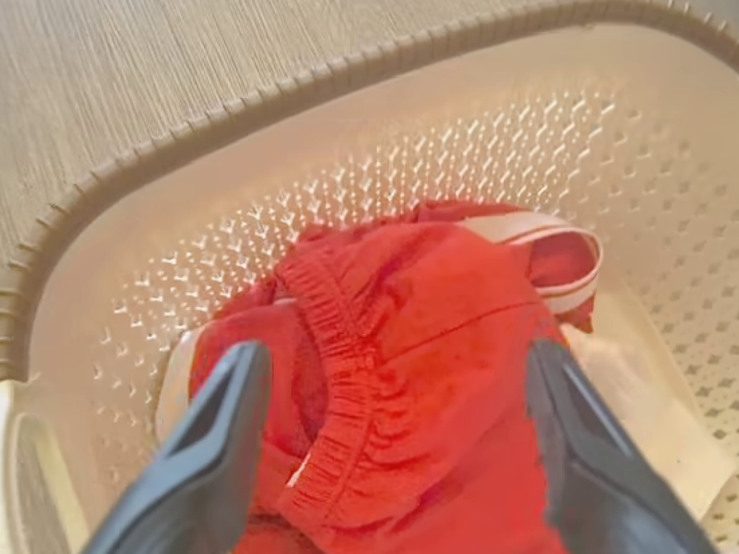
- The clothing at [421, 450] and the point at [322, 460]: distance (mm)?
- 39mm
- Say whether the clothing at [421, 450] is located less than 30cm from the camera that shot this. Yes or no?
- Yes
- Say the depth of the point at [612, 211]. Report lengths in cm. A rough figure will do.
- 33cm
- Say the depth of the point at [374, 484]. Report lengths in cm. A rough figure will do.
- 26cm
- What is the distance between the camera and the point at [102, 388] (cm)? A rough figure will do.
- 25cm
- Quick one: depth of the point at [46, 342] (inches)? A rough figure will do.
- 8in
